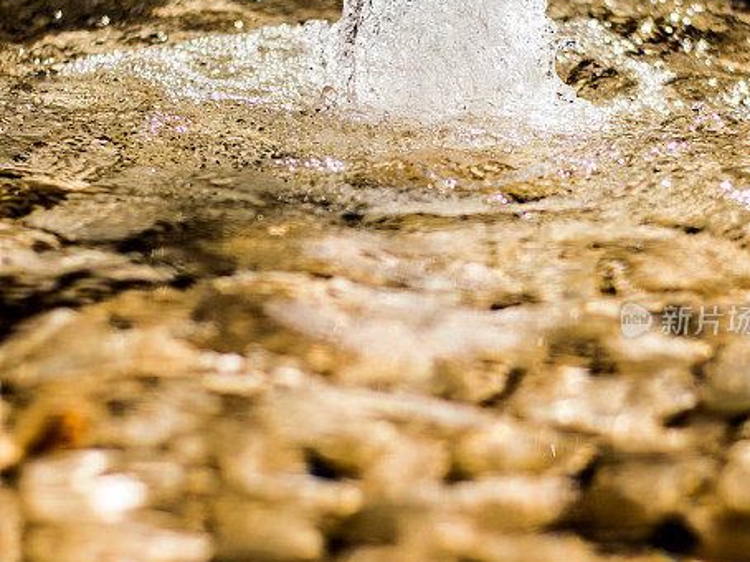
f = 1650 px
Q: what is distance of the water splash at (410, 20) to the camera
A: About 77.7 cm.
